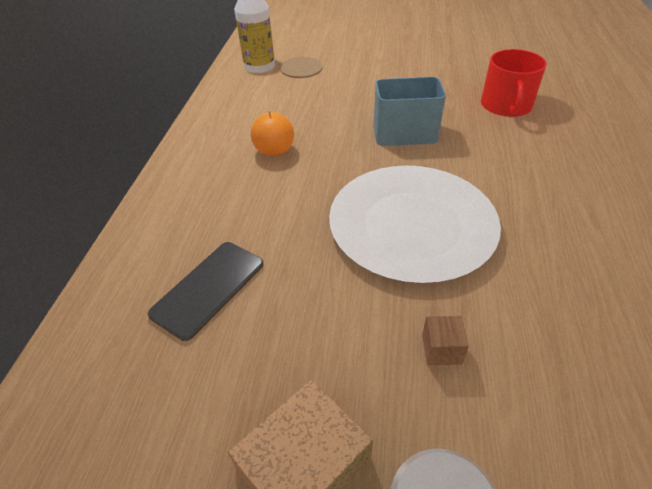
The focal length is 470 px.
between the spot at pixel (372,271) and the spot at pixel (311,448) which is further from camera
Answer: the spot at pixel (372,271)
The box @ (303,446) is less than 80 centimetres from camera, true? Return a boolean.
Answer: true
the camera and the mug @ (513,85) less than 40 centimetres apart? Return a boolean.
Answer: false
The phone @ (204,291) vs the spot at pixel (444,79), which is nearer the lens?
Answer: the phone @ (204,291)
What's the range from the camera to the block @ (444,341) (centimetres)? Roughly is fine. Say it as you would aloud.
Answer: forty-seven centimetres
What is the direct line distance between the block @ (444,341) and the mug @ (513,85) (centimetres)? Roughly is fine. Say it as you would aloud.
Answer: fifty-one centimetres
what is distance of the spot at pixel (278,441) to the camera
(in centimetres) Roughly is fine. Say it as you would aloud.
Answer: forty-one centimetres
